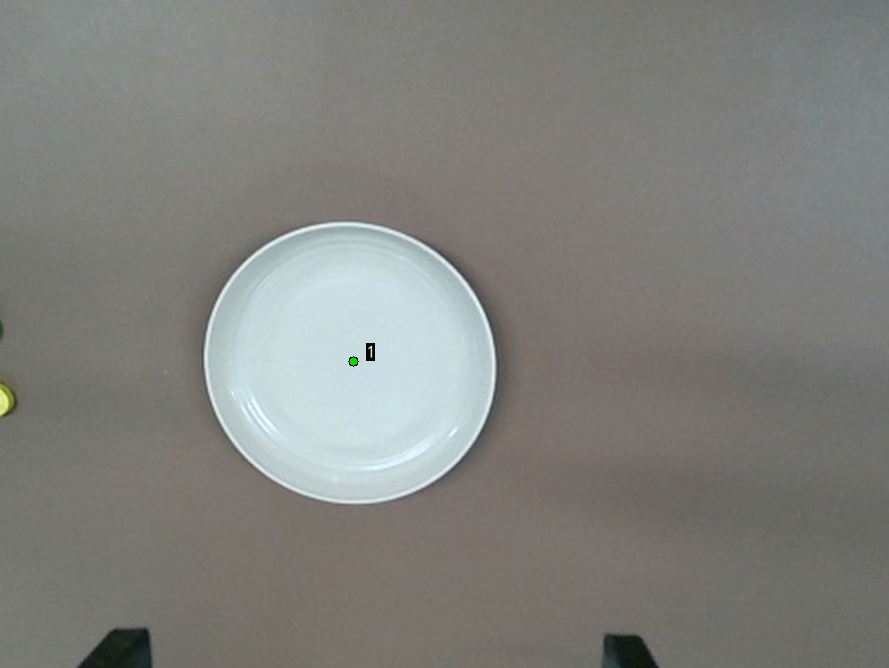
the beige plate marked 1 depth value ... 540 millimeters
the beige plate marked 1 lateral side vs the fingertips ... left
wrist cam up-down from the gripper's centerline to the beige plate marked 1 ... up: 23 millimeters
